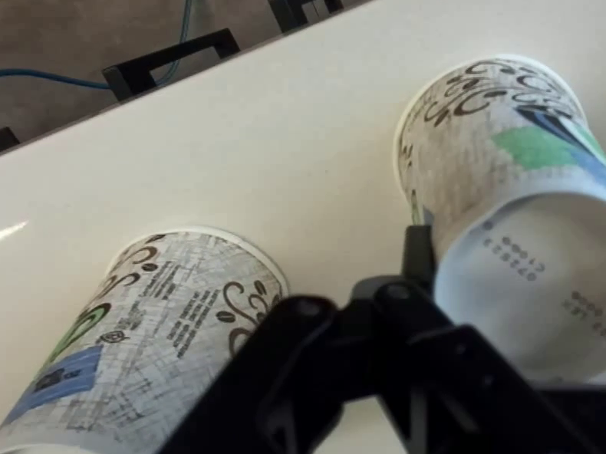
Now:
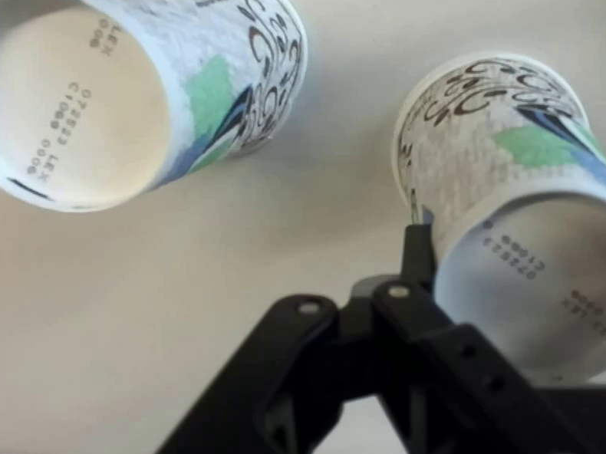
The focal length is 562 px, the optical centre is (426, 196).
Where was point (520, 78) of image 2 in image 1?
moved
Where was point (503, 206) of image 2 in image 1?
moved
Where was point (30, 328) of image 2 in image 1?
out of view
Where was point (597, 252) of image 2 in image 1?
moved
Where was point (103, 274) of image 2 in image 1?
out of view
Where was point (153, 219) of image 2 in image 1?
hidden
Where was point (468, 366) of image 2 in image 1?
on the gripper
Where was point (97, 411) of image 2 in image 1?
out of view
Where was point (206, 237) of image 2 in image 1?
hidden
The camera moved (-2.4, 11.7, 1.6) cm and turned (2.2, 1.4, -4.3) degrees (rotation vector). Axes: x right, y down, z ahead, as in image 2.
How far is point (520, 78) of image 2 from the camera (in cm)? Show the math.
Match in image 1: it moved, so can't triangulate
Estimated depth ≈ 20.7 cm
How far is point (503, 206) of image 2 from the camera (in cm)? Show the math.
Match in image 1: it moved, so can't triangulate
Estimated depth ≈ 13.4 cm
